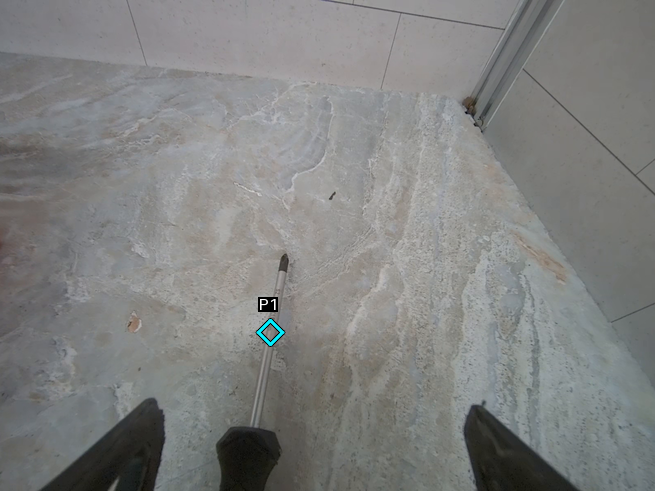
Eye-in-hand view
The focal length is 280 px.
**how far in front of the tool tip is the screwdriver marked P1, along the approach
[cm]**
6.9 cm.

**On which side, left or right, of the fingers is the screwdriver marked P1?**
Left.

